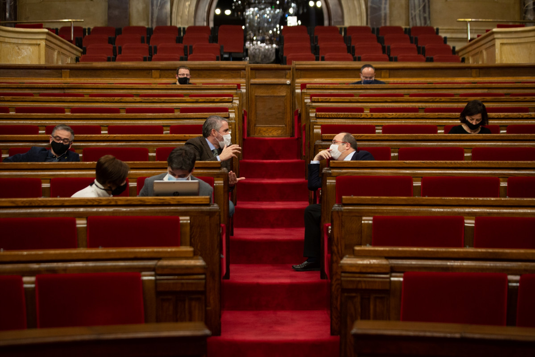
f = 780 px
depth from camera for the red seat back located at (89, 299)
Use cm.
422.5cm.
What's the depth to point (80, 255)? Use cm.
431.4cm.
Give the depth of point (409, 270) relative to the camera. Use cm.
432.0cm.
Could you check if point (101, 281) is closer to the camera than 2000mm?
No.
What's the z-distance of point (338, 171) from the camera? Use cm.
629.9cm.
